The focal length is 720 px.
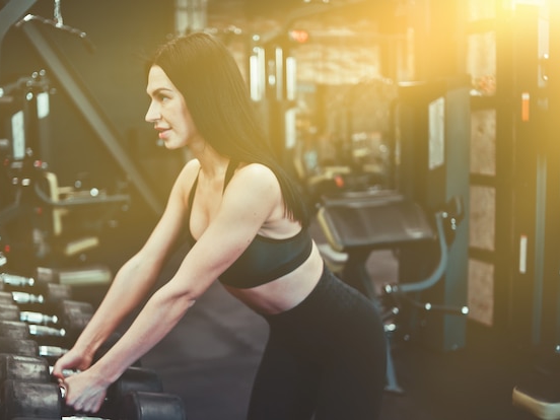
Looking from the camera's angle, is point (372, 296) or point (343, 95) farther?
point (343, 95)

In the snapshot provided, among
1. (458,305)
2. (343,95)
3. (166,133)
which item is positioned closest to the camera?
(166,133)

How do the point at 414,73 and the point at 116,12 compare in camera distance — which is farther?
the point at 116,12

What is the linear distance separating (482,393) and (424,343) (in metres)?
0.68

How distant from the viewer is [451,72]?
3549 millimetres

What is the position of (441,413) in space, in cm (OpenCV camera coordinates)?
(62, 78, 278)

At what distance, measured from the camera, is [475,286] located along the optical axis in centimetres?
392

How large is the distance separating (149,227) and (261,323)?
4601 mm

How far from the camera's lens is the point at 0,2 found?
8.15 metres

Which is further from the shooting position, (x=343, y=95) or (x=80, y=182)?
(x=343, y=95)

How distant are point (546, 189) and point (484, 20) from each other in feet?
3.02

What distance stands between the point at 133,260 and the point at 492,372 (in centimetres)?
217

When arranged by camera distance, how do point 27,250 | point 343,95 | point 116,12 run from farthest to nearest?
point 343,95 > point 116,12 > point 27,250

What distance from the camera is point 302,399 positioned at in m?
1.62

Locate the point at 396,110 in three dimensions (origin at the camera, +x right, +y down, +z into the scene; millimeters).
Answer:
(609, -524, 3785)

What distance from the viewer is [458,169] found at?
3487mm

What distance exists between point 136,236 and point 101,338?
652cm

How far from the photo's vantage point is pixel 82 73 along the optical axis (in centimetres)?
918

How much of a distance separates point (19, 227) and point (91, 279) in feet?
2.64

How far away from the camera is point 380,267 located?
599 centimetres

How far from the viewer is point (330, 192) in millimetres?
9307

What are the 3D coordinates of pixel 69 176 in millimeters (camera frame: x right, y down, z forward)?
(-2748, -444, 9414)

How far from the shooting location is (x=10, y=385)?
4.78ft
